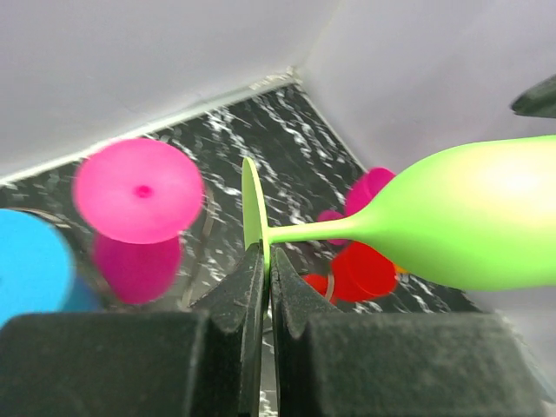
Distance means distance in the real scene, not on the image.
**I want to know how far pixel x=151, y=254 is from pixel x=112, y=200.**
0.079 meters

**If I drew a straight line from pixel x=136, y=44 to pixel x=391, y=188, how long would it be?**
0.475 meters

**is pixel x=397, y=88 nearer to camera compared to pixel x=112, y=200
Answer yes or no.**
no

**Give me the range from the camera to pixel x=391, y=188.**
0.168 meters

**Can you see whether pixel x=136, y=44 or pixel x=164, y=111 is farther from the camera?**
pixel x=164, y=111

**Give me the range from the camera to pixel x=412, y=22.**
0.633 meters

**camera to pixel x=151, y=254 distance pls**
0.273 meters

